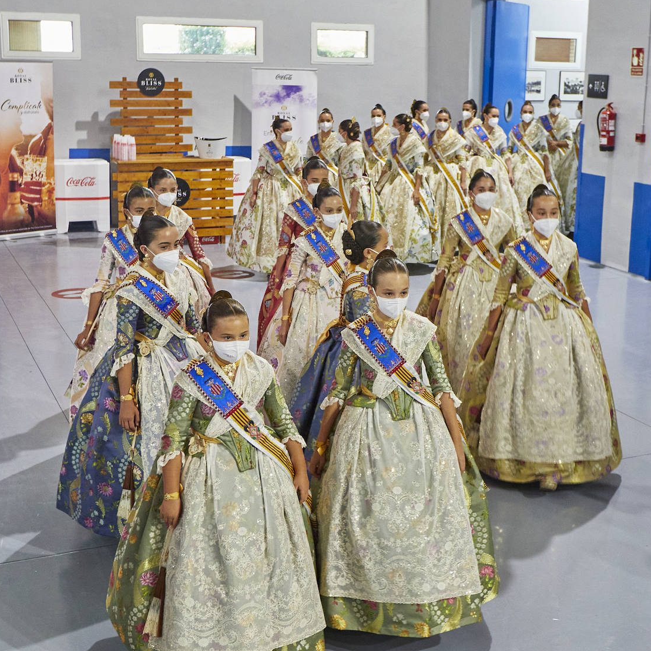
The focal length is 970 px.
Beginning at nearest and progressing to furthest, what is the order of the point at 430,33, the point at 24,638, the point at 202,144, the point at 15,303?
the point at 24,638 < the point at 15,303 < the point at 202,144 < the point at 430,33

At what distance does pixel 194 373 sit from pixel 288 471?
1.41 feet

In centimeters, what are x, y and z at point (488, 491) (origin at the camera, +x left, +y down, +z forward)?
(-78, 79, 461)

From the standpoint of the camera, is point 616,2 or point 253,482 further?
point 616,2

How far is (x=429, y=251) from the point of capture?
9299 millimetres

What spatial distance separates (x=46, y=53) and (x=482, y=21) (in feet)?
17.5

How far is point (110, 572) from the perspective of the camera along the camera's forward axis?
3.84 m

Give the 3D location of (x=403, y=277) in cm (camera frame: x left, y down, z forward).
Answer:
(-26, -16, 325)

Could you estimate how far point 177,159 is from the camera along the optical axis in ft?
35.2

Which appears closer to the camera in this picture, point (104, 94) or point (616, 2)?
point (616, 2)

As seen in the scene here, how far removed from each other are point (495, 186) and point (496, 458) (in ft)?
4.89

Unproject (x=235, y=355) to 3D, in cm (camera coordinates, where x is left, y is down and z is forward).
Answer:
(27, 9, 289)

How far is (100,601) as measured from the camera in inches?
145

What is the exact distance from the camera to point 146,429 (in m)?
3.88

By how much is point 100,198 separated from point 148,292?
7643mm

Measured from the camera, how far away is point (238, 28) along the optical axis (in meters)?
12.0

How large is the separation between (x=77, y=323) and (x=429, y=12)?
7.71 m

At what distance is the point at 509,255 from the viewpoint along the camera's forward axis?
4463 mm

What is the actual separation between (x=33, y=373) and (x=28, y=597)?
276 centimetres

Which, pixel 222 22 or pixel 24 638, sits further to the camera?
pixel 222 22

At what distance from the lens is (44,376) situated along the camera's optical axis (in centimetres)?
620

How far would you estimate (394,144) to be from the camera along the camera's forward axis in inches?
370

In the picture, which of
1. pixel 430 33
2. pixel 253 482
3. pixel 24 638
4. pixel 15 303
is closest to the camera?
pixel 253 482
